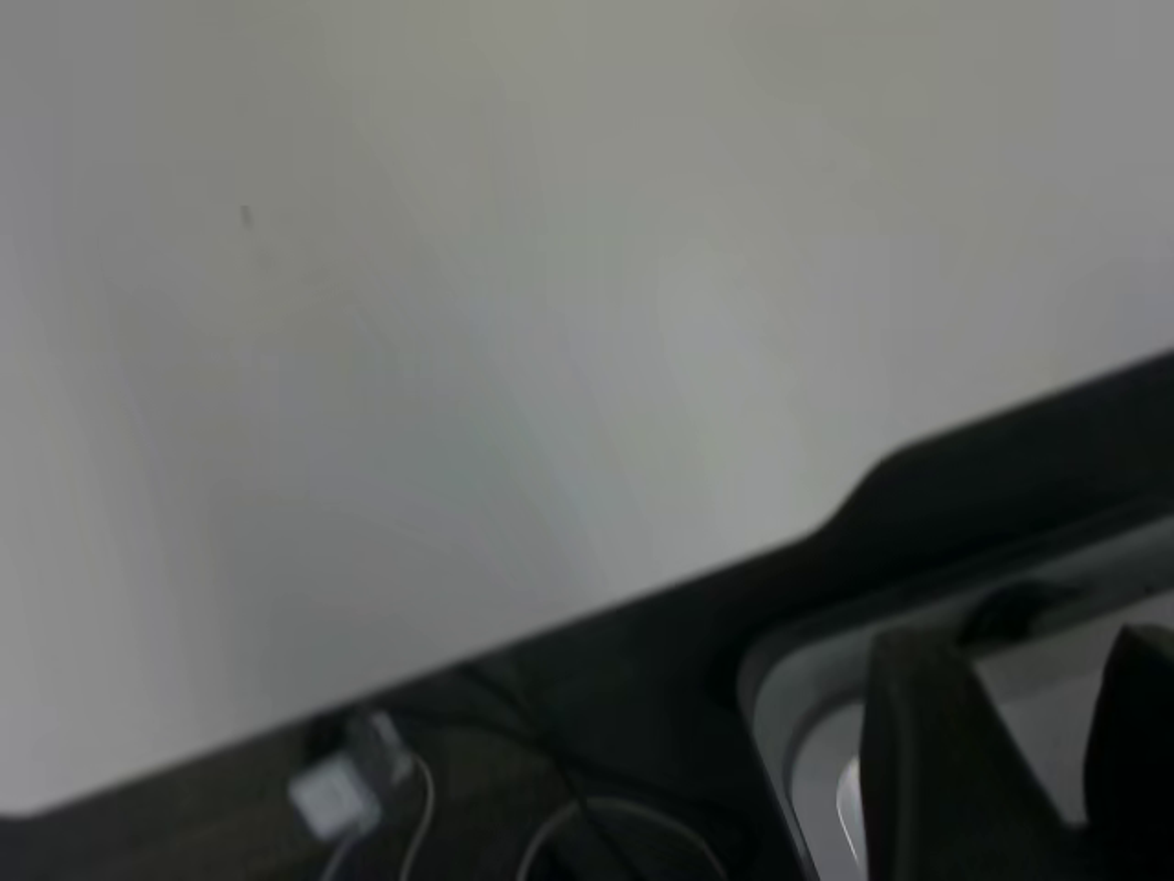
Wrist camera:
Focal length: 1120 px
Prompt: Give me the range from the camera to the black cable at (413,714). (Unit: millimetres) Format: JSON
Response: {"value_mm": 1587}

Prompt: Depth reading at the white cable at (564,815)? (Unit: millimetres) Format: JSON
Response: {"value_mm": 1600}

